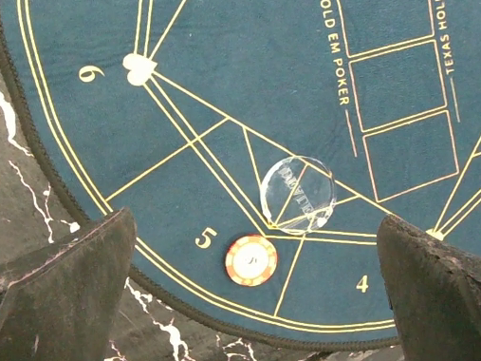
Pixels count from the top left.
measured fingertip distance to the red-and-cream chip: 17.9 centimeters
